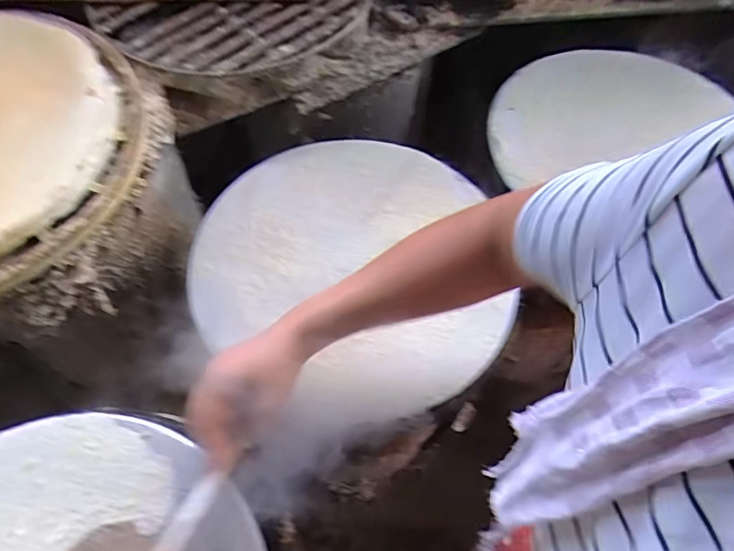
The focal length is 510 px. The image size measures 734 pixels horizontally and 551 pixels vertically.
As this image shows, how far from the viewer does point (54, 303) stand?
59.3cm

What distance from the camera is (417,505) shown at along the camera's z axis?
1.15m

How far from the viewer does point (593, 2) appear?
78.9 centimetres

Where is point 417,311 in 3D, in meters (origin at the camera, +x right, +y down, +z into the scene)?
(0.043, 0.031, 0.434)

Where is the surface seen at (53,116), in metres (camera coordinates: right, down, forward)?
(-0.332, -0.168, 0.532)

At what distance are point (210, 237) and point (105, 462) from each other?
26.2 centimetres

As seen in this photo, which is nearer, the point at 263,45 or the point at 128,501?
the point at 128,501

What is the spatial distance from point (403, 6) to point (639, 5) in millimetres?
367

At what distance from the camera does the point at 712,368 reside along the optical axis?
8.01 inches

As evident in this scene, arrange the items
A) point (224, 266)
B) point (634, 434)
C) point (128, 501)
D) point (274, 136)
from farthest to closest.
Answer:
point (274, 136)
point (224, 266)
point (128, 501)
point (634, 434)

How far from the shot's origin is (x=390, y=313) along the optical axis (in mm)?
431

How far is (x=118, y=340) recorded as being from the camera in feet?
2.51

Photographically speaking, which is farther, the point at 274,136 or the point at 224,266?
the point at 274,136

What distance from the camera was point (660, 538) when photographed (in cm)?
21.9

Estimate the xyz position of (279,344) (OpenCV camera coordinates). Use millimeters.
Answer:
(-73, 57, 418)

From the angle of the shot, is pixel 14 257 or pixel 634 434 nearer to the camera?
pixel 634 434

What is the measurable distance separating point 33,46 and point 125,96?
114 mm

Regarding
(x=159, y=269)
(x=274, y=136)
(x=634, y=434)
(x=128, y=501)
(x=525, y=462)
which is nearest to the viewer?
(x=634, y=434)

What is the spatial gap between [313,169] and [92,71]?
0.27 m

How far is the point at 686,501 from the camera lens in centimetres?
21.2

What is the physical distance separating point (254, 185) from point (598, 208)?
43.2 centimetres

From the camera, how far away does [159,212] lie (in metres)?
0.66

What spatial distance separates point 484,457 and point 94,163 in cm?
98.9
